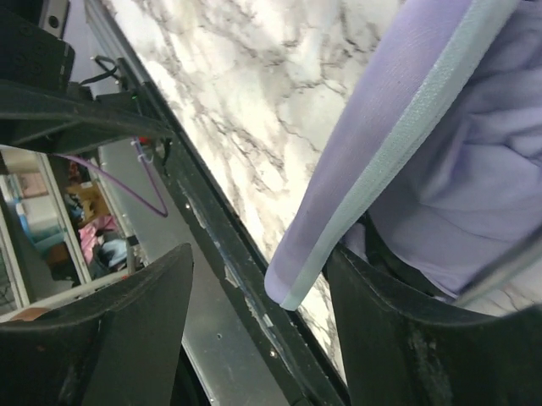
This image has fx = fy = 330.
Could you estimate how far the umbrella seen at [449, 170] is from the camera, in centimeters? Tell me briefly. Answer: Looks like 15.5 cm.
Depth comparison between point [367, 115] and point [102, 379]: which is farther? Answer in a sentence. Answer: That would be point [367, 115].
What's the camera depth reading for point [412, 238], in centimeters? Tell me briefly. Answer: 17.4 cm from the camera.
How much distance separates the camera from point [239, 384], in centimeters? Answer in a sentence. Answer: I'd say 57.7 cm.
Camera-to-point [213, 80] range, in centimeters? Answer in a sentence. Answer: It's about 34.3 cm away.
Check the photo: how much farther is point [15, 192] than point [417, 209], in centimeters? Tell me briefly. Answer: Looks like 199.6 cm.
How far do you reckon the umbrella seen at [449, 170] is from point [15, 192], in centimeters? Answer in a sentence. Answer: I get 268.7 cm.
